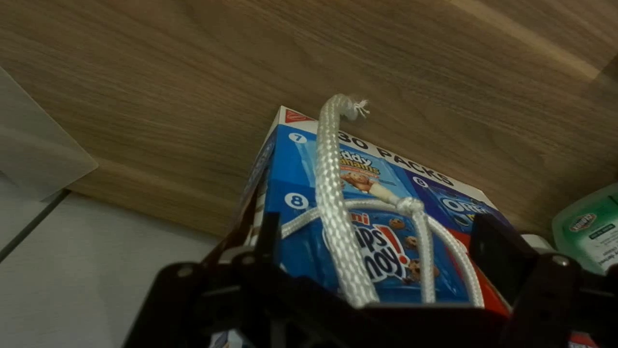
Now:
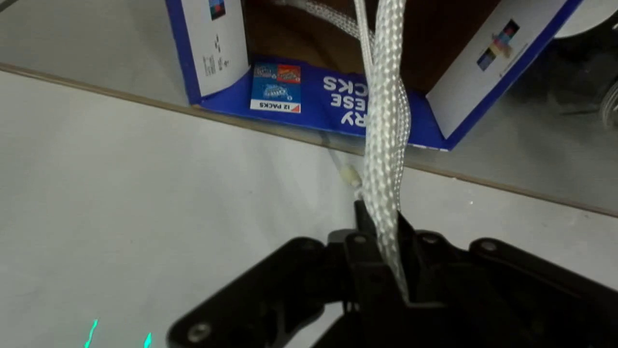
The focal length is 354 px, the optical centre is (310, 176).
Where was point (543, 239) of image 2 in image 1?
out of view
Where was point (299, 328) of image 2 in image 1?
on the gripper
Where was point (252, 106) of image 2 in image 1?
out of view
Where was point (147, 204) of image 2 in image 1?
out of view
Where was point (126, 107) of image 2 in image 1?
out of view
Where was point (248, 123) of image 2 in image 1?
out of view
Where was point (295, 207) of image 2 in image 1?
out of view
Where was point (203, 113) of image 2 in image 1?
out of view
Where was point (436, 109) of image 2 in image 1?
out of view
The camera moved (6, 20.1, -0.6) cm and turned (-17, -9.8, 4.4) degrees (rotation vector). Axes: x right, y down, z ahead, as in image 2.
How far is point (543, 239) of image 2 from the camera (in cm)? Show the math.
Match in image 1: out of view, so can't triangulate
Depth by eye ≈ 35.2 cm
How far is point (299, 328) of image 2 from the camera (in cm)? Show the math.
Match in image 1: it moves with the camera, so can't triangulate
Depth by eye ≈ 11.6 cm
